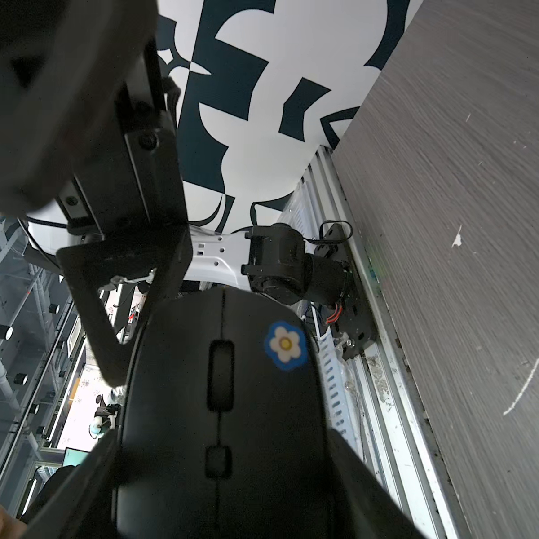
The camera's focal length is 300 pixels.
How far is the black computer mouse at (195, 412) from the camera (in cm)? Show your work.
True size: about 5.4 cm
Edge pixels: (123, 412), (324, 412)
Apparent size = 324 - 123 = 201 px
Distance = focal length * true size / apparent size = 300 * 5.4 / 201 = 8.1 cm
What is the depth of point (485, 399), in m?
0.237
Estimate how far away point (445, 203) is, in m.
0.312
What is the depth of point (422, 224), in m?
0.334
